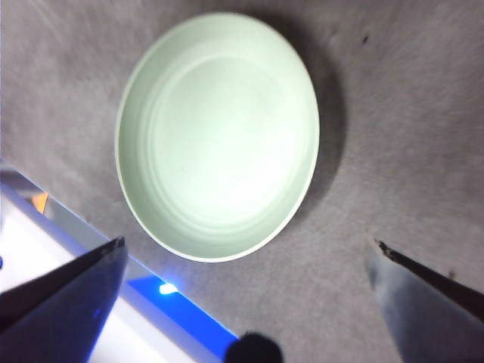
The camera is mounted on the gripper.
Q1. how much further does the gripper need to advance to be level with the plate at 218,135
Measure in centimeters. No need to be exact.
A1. 17 cm

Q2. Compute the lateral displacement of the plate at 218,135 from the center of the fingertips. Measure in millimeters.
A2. Left: 24 mm

